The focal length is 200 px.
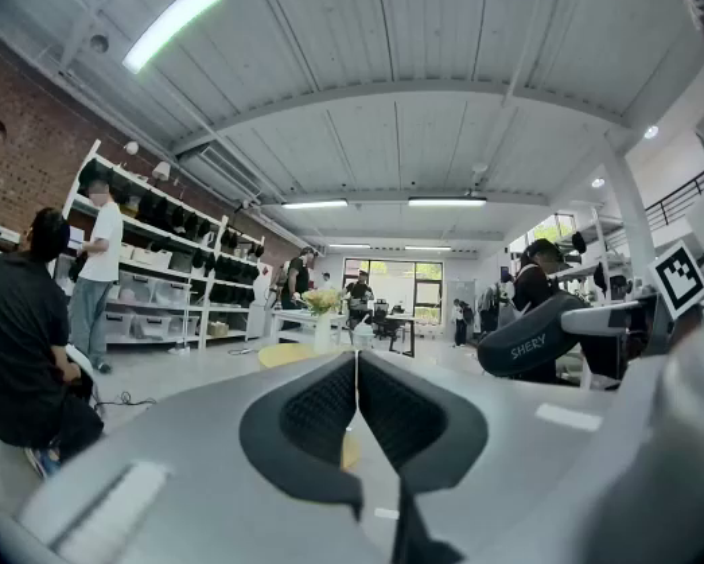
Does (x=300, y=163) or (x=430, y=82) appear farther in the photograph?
(x=300, y=163)

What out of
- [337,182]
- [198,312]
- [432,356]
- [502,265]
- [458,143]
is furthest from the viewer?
[502,265]

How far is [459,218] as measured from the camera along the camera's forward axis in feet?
13.545

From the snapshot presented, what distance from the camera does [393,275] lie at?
571.3cm

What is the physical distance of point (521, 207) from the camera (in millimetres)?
3173

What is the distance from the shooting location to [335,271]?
600.4 centimetres

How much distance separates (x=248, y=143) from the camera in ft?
7.787

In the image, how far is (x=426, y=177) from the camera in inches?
111.61

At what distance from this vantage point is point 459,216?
3.979m

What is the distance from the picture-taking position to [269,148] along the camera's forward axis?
8.175ft

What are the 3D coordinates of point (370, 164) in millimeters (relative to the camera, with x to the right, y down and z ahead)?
(279, -1762, 2732)

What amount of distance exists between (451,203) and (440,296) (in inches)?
131.85

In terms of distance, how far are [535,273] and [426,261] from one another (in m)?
4.396

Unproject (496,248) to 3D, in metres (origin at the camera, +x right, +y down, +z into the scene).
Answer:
(4.128, -0.872, 4.998)

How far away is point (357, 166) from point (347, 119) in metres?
0.908

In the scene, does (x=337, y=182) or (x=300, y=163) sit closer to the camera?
(x=300, y=163)

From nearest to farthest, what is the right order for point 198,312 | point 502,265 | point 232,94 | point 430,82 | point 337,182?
point 430,82
point 232,94
point 198,312
point 337,182
point 502,265

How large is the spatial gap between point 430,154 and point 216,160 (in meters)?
3.118

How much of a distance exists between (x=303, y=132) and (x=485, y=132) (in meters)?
2.290

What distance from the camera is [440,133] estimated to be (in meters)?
1.926

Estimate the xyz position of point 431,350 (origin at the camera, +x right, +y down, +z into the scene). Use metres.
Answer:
(1.897, 1.698, 4.670)

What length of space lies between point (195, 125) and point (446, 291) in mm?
6580

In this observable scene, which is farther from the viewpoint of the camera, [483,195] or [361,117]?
[483,195]
